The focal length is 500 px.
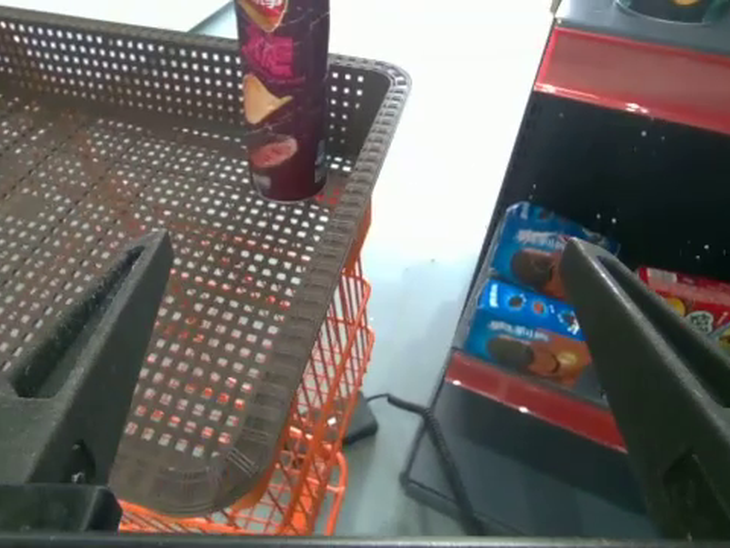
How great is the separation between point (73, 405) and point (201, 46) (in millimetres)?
424

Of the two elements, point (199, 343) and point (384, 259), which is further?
point (384, 259)

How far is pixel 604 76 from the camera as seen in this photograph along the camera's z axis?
1.088 ft

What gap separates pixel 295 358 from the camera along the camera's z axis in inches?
9.74

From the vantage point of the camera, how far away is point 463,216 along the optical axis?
5.471ft

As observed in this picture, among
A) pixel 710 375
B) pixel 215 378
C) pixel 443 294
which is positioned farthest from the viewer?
pixel 443 294

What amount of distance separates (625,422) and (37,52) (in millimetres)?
573

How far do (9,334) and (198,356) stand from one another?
0.440 feet

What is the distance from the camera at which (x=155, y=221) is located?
39.4 centimetres

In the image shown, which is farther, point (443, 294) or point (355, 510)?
point (443, 294)

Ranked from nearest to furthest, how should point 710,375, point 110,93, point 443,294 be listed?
point 710,375, point 110,93, point 443,294

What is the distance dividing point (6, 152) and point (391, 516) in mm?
932

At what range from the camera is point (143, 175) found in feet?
1.394

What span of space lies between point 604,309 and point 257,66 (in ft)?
0.891

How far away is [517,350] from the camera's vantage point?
0.613 meters

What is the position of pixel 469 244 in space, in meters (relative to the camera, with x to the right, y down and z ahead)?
(0.324, -0.093, 1.594)

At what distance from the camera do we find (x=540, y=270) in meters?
0.700

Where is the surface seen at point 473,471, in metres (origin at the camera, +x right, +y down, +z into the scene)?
(0.216, 0.395, 1.007)

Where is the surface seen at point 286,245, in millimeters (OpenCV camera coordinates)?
(-61, -22, 381)

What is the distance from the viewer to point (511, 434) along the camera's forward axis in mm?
1055

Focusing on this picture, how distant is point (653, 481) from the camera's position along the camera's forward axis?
0.095m

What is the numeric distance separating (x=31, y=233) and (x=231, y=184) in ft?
0.544

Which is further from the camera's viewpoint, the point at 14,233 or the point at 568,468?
the point at 568,468
